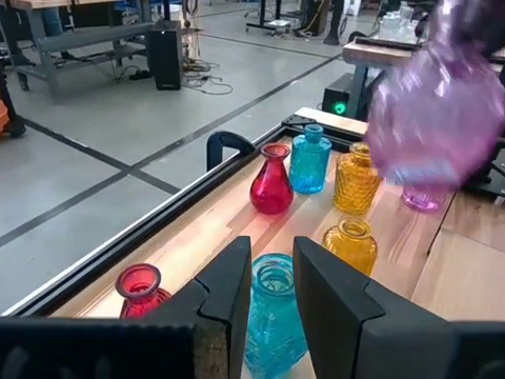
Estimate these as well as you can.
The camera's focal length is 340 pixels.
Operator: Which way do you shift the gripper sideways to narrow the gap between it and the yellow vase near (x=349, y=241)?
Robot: right
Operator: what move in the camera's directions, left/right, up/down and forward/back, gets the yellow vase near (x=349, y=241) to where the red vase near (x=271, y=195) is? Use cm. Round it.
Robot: left: 7, up: 5 and forward: 15
